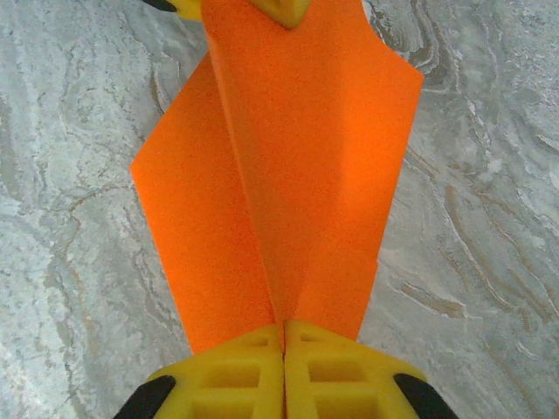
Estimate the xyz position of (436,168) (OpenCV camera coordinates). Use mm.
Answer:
(67, -18, 145)

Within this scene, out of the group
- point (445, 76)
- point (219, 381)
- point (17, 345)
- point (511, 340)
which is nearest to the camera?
point (219, 381)

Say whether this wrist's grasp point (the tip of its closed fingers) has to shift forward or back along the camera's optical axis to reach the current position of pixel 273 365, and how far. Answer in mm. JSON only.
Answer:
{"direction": "back", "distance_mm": 25}

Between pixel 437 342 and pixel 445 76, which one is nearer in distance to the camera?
pixel 437 342

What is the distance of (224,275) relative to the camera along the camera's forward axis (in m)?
0.116

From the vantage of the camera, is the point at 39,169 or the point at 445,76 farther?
the point at 445,76

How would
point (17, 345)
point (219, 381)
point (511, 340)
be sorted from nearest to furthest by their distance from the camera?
1. point (219, 381)
2. point (17, 345)
3. point (511, 340)

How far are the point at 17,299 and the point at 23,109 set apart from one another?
74 millimetres

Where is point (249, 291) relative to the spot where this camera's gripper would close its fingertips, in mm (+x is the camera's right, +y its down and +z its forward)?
(-12, -8, 21)

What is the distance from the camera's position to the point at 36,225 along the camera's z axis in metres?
0.115

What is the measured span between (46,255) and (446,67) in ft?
0.630

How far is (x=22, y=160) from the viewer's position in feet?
0.403

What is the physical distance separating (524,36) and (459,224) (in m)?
0.131

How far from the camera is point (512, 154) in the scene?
15.4cm

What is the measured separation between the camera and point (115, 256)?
0.114 meters

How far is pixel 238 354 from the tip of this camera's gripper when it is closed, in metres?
0.023

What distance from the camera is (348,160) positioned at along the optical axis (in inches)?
5.27

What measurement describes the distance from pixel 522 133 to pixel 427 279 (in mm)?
93

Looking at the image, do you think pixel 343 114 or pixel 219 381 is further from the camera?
pixel 343 114

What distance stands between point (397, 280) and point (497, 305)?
0.039 m

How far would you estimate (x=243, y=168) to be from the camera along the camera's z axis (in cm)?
12.9

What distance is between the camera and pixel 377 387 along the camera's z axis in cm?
6.0

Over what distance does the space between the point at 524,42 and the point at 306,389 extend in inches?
8.64

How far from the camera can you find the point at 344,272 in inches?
4.70

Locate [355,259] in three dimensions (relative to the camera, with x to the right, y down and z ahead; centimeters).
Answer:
(2.7, 1.8, 12.2)

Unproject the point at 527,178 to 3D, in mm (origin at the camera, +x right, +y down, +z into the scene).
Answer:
(110, -14, 150)

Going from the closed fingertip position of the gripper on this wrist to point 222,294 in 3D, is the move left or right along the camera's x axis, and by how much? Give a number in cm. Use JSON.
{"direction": "left", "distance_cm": 2.0}
